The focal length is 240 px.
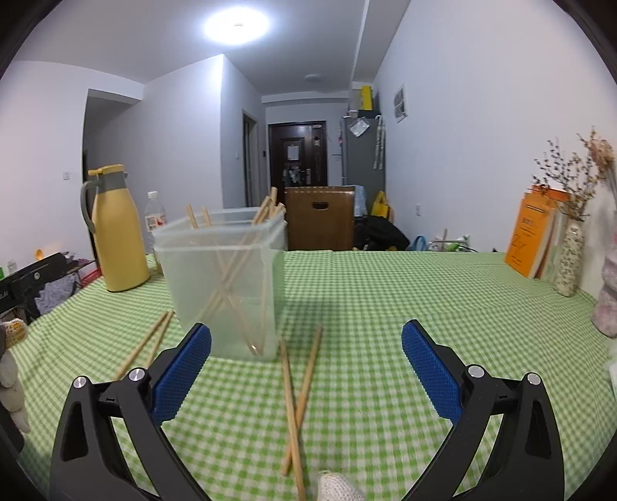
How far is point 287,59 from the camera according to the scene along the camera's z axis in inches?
96.58

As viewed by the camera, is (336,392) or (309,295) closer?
(336,392)

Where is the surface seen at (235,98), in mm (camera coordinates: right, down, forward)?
(-990, -2182, 2671)

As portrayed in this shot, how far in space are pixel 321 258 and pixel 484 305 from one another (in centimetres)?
43.2

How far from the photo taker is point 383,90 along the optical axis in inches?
91.88

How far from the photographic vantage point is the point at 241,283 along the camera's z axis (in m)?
0.240

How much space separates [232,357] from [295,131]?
15.818 feet

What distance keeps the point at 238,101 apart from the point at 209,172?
1266 mm

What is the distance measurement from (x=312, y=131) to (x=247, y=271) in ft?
15.625

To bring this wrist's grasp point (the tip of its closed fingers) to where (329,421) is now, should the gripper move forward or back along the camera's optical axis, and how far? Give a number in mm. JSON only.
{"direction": "forward", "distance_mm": 63}

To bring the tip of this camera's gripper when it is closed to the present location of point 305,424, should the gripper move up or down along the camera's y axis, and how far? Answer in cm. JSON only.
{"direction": "down", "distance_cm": 12.9}

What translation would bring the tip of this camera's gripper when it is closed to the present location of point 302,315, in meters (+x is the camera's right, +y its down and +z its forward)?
(-0.009, 0.063, 0.256)

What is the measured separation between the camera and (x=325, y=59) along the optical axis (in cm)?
247.7

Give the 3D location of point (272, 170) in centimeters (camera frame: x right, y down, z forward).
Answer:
(-70.7, -173.5, 461.1)

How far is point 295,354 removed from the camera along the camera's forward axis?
0.964 ft

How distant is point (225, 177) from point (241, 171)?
2.088ft

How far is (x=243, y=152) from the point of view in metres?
3.261

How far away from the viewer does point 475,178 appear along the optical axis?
910 mm

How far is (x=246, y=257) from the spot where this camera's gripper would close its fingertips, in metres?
0.122

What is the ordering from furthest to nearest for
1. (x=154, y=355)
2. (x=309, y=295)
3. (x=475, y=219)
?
(x=475, y=219) > (x=309, y=295) > (x=154, y=355)

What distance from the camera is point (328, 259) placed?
24.99 inches

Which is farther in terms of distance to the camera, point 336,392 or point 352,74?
point 352,74

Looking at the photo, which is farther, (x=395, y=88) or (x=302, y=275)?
(x=395, y=88)

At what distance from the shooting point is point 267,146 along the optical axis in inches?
173.94

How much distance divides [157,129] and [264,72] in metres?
1.805

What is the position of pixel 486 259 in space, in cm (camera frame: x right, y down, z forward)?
(55.7, 1.3, 58.3)

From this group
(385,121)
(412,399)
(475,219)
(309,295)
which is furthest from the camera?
(385,121)
